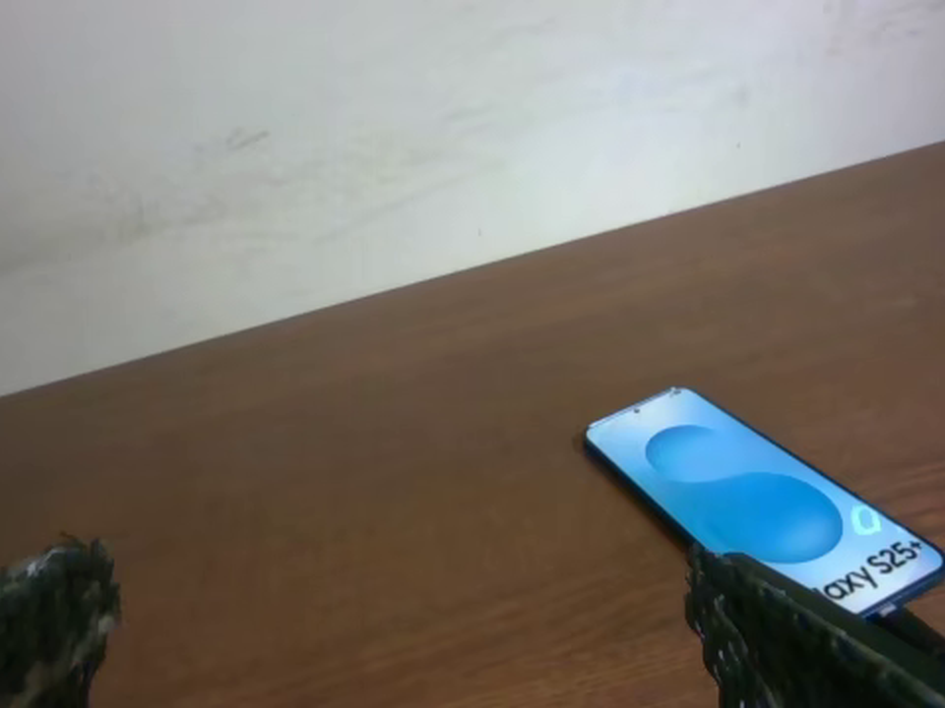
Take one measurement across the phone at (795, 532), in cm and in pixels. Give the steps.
True span ≈ 15.9 cm
Edge pixels: (613, 415), (902, 602)
Apparent span = sqrt((902 - 613)^2 + (602 - 415)^2) = 344 px
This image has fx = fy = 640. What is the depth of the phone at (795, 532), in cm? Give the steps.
Distance = focal length * true span / apparent span = 640 * 15.9 / 344 = 29.6 cm
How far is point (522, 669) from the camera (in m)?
0.264
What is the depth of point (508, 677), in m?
0.262
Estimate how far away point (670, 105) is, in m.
0.590
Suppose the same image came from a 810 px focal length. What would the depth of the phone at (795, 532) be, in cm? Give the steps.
Distance = focal length * true span / apparent span = 810 * 15.9 / 344 = 37.4 cm
